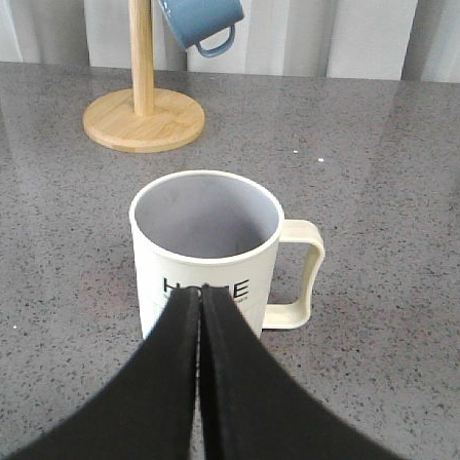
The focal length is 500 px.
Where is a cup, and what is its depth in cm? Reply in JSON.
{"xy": [212, 228], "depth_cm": 32.5}
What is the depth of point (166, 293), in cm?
25.9
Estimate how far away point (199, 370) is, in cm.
10.0
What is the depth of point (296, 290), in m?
0.358
